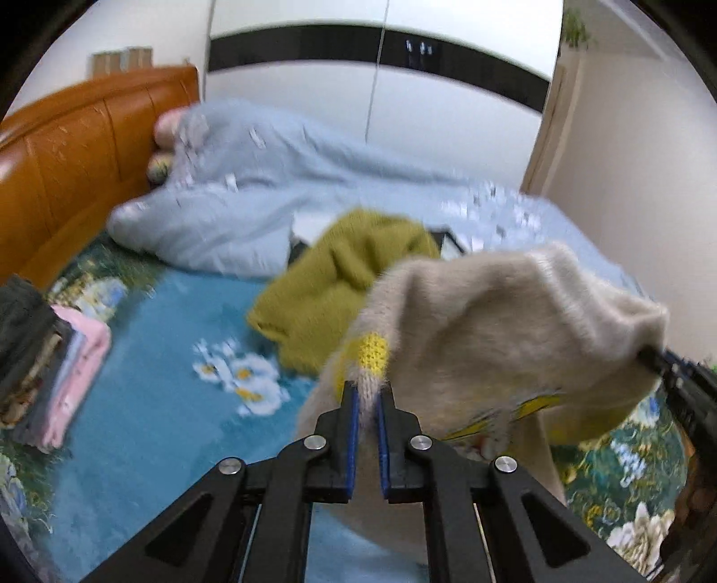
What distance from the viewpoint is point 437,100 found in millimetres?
1177

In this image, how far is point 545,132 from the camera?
216.0cm

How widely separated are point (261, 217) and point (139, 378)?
1.448ft

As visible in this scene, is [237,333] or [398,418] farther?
[237,333]

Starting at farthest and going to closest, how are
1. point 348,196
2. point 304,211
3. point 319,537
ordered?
point 348,196
point 304,211
point 319,537

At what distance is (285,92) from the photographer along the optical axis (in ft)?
3.848

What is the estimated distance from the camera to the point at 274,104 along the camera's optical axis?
1.225 metres

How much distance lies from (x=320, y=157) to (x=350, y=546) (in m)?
1.036

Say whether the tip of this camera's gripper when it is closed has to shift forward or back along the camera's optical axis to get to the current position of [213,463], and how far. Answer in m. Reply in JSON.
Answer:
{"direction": "forward", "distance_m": 0.159}

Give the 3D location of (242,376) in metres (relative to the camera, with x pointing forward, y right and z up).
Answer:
(0.394, -0.188, -0.098)

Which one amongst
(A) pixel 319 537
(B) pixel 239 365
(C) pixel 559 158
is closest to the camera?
(A) pixel 319 537

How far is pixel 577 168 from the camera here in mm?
1922

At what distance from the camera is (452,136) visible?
1320 millimetres

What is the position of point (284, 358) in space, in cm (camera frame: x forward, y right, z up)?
(39.6, -11.6, -6.7)

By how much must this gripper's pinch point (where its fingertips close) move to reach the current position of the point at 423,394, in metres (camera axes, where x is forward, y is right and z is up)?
(0.029, 0.037, -0.014)

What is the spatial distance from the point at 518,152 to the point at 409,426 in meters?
1.889

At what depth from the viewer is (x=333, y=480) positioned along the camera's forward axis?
0.064 m

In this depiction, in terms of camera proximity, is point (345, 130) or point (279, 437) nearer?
point (279, 437)

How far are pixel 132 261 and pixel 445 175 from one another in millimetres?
1213

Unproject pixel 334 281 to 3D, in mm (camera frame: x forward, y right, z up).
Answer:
(452, -46, 54)

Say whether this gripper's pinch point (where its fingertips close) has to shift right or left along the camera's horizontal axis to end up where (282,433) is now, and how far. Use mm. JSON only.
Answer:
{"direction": "left", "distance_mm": 109}

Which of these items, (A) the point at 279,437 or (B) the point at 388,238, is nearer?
(A) the point at 279,437

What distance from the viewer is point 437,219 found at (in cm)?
73.5

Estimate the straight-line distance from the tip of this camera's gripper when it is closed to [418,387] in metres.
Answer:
0.045

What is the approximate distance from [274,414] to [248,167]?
2.533ft

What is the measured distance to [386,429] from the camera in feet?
0.268

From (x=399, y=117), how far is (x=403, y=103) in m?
0.093
